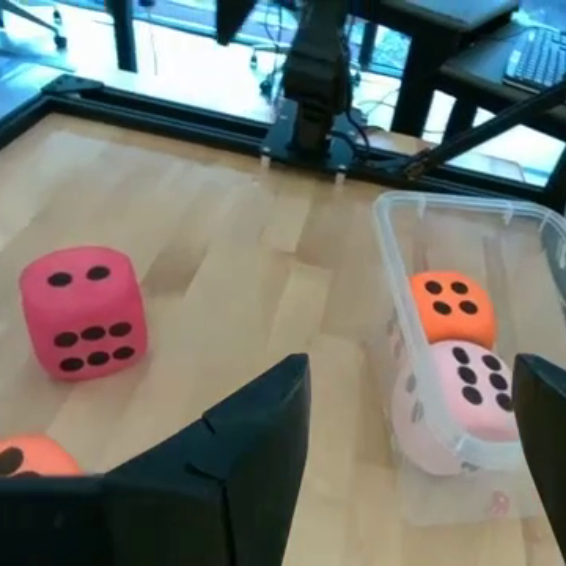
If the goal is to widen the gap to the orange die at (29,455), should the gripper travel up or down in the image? up
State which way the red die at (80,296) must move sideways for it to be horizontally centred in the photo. right
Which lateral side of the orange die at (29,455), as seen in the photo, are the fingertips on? right
